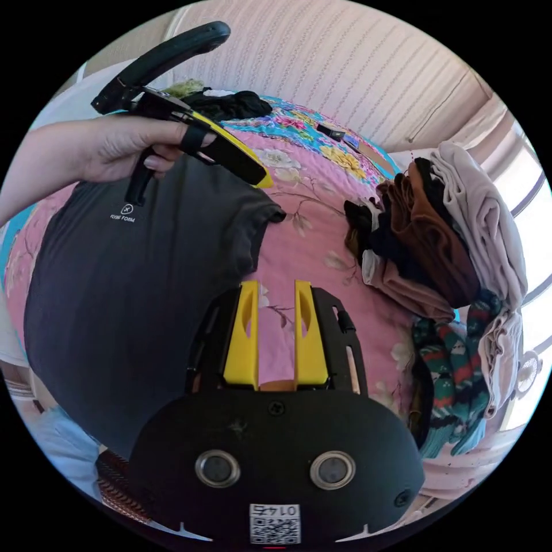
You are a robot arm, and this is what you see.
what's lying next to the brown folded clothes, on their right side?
a pale pinkish folded garment is next to them on the right.
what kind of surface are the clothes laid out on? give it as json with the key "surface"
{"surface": "bed"}
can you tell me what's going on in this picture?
someone is using hand-held grippers with yellow tips around a dark t-shirt, with piles of folded clothes off to the right.
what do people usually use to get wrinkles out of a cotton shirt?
an iron
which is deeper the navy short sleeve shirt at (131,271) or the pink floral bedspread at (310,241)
pink floral bedspread
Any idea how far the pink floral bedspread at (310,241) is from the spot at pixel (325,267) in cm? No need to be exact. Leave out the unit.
6
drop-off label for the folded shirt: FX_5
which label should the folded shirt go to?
FX_5
